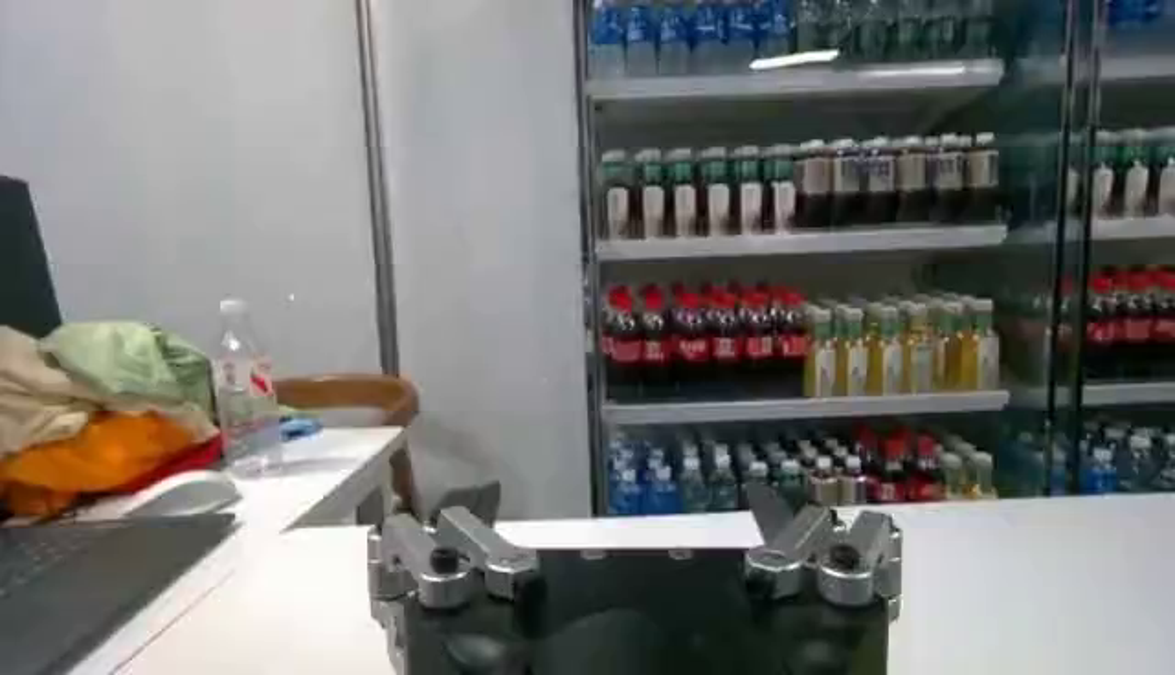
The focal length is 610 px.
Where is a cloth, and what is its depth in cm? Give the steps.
Pixel: (123, 444)
Opposite edges: (80, 433), (107, 490)
Span in the image = √((107 − 80)² + (490 − 433)²) = 63 px
True span ≈ 7.6 cm
Distance from the camera = focal length × true span ÷ span in the image = 610 × 7.6 ÷ 63 = 73.6 cm
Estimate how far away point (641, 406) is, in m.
1.307
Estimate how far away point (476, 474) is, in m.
1.940
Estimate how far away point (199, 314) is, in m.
1.916
